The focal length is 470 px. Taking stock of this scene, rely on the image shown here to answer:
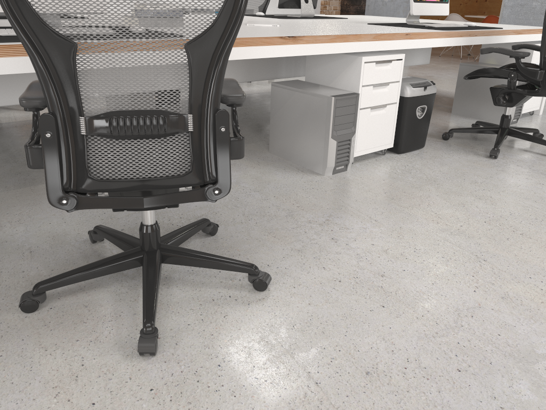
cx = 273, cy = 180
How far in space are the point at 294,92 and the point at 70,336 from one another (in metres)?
1.83

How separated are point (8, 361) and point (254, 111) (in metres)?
3.13

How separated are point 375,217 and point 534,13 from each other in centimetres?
576

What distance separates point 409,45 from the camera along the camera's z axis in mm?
2847

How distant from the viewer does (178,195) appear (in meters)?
1.27

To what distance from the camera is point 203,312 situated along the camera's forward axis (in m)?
1.51

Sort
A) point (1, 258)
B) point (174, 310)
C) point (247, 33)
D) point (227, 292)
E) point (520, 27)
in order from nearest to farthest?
point (174, 310)
point (227, 292)
point (1, 258)
point (247, 33)
point (520, 27)

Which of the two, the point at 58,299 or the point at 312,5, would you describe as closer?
the point at 58,299

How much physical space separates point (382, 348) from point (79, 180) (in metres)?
0.97

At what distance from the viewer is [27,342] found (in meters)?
1.35

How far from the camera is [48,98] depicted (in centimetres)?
117

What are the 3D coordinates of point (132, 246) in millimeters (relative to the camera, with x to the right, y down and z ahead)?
(-487, 228, 1636)

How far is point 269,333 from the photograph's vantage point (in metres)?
1.42

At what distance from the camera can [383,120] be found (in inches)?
115

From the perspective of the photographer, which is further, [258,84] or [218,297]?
[258,84]

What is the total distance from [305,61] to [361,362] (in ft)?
8.63

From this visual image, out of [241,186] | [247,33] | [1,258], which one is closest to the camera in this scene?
[1,258]

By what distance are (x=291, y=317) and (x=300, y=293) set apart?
14 centimetres

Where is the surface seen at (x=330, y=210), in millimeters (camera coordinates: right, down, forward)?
(277, 139, 2264)

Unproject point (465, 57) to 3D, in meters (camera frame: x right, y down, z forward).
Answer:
(3.64, -2.33, 8.91)

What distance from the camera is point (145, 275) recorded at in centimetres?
148

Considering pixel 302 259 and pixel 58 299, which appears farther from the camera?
pixel 302 259

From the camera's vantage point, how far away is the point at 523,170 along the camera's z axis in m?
2.90
